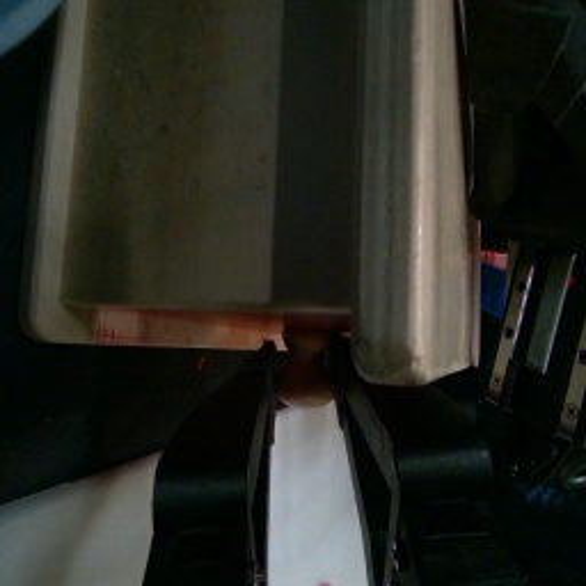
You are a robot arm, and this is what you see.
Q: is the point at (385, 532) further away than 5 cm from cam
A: Yes.
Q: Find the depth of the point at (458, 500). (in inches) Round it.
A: 3 in.
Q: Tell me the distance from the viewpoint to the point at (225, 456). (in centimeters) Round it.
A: 8 cm.
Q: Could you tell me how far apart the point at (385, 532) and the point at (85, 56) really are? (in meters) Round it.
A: 0.13 m.
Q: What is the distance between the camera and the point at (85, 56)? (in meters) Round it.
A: 0.10 m.
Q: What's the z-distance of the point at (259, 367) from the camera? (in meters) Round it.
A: 0.11 m.
